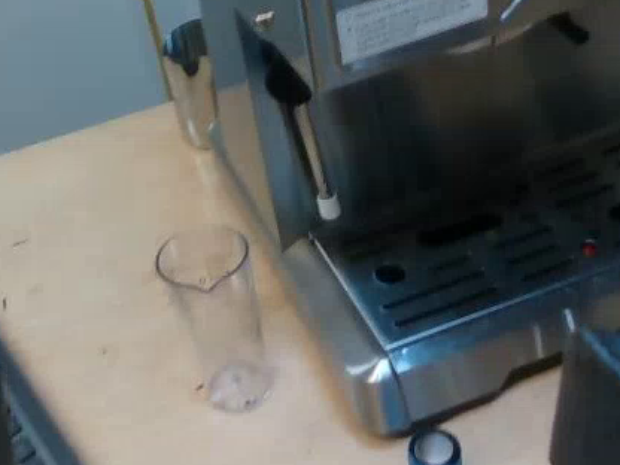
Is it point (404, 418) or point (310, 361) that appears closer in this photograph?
point (404, 418)

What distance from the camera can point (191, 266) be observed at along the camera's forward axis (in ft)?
1.71

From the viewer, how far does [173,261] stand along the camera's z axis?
50.8 centimetres

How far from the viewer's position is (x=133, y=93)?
1323mm

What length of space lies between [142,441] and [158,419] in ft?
0.06

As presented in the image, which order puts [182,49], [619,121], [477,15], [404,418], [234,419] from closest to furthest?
[477,15]
[404,418]
[234,419]
[619,121]
[182,49]

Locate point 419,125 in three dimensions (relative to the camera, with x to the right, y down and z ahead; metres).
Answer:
(0.068, -0.067, 0.566)

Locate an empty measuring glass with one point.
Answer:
[209,319]

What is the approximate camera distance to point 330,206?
552 millimetres

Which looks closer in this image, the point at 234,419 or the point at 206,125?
the point at 234,419

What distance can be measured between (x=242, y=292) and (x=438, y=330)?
4.39 inches

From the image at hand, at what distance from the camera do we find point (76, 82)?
4.176ft

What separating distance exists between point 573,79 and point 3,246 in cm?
44.1

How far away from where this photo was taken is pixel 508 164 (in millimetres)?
610

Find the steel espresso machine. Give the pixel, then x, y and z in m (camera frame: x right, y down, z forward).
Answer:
(470, 35), at (0.071, -0.088, 0.405)

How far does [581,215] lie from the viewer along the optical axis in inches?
22.27

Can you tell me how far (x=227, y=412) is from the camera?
21.78 inches

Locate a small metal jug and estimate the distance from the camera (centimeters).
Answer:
(191, 79), 72.8 centimeters

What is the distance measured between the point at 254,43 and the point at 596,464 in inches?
16.63

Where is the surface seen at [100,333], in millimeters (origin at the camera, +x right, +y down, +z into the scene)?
(-145, 70, 621)
